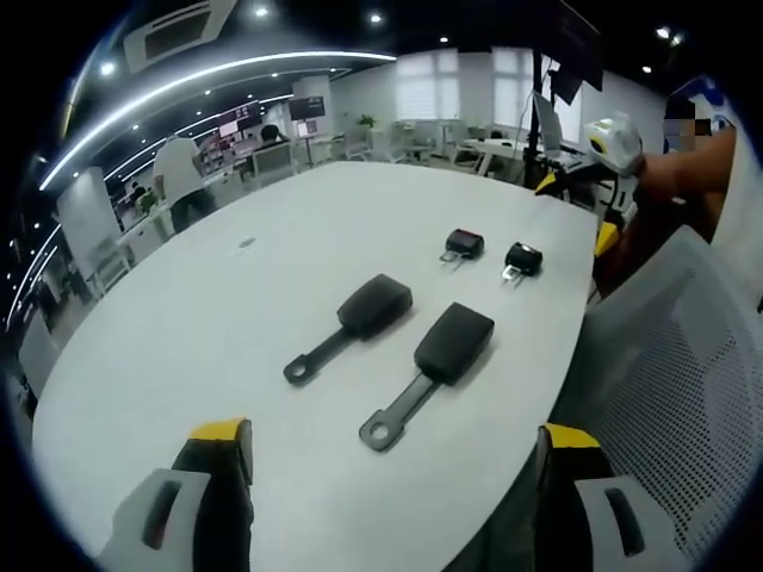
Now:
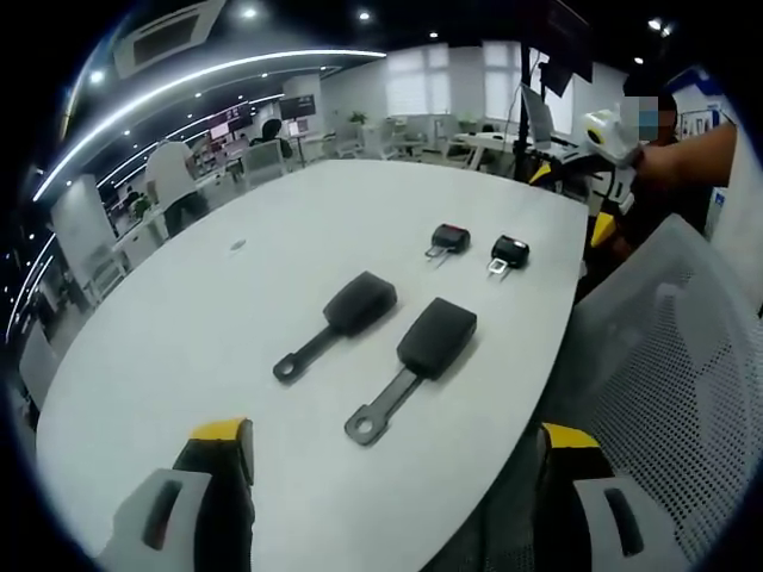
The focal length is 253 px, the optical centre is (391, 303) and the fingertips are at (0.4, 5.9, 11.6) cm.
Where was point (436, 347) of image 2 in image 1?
[454, 352]
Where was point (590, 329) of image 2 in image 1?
[603, 337]
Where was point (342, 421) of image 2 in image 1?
[356, 426]
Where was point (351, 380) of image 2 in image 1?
[365, 384]
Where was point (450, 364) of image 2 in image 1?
[467, 369]
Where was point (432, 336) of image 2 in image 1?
[450, 341]
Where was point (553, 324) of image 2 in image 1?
[566, 332]
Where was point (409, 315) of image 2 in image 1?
[426, 319]
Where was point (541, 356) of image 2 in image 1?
[555, 363]
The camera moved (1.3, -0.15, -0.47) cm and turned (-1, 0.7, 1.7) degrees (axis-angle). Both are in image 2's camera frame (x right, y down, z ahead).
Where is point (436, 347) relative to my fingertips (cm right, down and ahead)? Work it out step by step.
In image 1: (454, 352)
Lens distortion: small
Without the rotation = (454, 352) rotated by (1, -0.7, -1.7) degrees = (452, 345)
Shift in x = 452 - 436 = 16 px
Pixels from centre = 452 - 391 = 61 px
Depth = (focal length * move right - pixels from centre * move ahead) / shift = (253 * 1.3 - 61 * (-0.47)) / 16 = (328.9 - (-28.67)) / 16 = 357.57 / 16 = 22.3 cm
Right of the camera = (x - centre x) * depth / focal length = (436 - 391) * 22.3 / 253 = 4.0 cm
Down from the camera = (y - centre y) * depth / focal length = (347 - 303) * 22.3 / 253 = 3.9 cm
From the fingertips = (right, down, depth) - fingertips = (4.0, 3.9, 22.3) - (0.4, 5.9, 11.6) = (3.6, -2.0, 10.7) cm
Would closing now pinch that exact spot? no
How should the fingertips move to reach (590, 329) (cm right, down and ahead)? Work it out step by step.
In image 1: (603, 337)
Lens distortion: too large to triangulate
Depth ~ 23.0 cm
Right of the camera ~ 23.5 cm
Down from the camera ~ 3.0 cm
From the fingertips = (right, down, depth) - fingertips = (23.5, 3.0, 23.0) - (0.4, 5.9, 11.6) = (23.1, -2.9, 11.4) cm
Would closing now pinch that exact spot? no
